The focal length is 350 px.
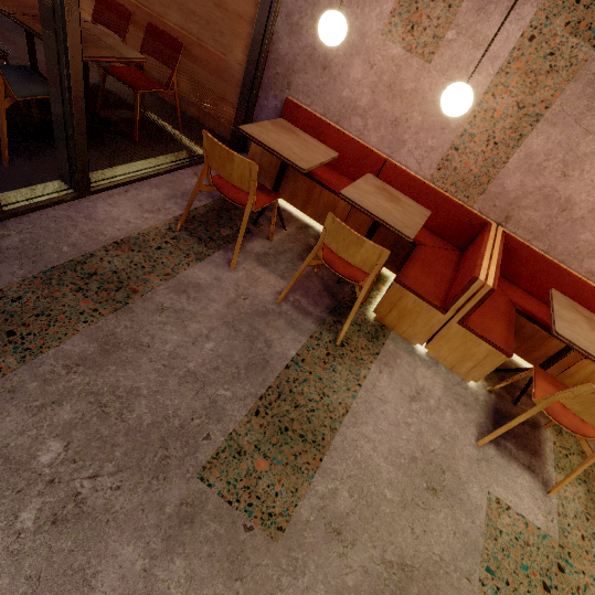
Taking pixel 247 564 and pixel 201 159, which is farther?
pixel 201 159

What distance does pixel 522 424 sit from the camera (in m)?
2.68

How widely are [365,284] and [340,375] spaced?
2.14 ft

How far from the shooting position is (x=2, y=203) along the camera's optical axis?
7.86 ft

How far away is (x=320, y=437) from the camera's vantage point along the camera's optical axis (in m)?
2.06

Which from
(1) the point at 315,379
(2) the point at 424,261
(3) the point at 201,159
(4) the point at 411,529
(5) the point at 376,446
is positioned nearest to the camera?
(4) the point at 411,529

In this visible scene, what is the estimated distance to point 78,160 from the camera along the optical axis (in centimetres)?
256

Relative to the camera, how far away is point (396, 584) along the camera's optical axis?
167cm

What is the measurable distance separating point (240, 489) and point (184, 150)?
3.20 metres

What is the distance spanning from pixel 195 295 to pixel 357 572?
1.84 meters

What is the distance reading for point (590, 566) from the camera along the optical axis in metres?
2.05

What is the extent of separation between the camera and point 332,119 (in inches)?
139

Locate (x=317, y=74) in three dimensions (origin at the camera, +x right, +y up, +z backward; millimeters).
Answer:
(200, 2145, -3396)

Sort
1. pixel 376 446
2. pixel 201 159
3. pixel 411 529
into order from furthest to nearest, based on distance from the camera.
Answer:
pixel 201 159 → pixel 376 446 → pixel 411 529

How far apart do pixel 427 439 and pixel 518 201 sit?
2.24 m

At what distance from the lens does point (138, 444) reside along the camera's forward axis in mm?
1738

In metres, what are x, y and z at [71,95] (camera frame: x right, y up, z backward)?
(-1.39, 1.24, -2.26)

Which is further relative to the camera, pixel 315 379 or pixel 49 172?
pixel 49 172

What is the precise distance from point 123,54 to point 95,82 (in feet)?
5.12

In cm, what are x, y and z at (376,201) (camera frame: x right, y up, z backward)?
(62, 74, -270)

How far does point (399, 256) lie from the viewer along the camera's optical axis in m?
3.34

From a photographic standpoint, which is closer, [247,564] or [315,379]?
[247,564]

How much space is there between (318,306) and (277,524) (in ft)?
5.06
